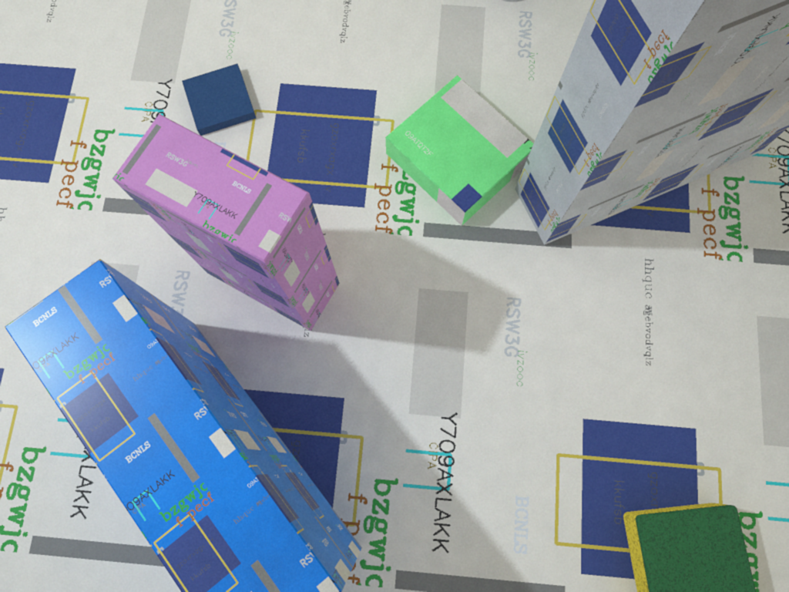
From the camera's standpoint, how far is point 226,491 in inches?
11.79

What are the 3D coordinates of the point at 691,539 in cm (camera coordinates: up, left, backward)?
(-15.5, -18.9, -41.2)

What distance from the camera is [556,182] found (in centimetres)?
42.4

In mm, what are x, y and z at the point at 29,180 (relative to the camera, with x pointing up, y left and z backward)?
(91, 289, -512)

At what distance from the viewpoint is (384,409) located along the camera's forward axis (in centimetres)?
46.5

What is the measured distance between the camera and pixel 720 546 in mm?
411

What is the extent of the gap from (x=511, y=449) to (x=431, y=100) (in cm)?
26.7

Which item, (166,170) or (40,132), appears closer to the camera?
(166,170)

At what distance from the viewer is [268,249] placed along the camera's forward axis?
0.317 m

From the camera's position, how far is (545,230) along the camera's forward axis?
1.573ft

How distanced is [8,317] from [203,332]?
0.147 metres

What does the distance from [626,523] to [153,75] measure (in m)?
0.499

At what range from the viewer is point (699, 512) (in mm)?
416

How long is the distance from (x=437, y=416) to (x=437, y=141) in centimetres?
20.4

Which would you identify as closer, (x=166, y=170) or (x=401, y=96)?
(x=166, y=170)

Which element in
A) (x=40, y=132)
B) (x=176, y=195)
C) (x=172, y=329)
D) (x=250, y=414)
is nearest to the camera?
(x=176, y=195)

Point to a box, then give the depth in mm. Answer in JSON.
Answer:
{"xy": [458, 149], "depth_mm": 485}

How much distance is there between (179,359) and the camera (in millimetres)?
331
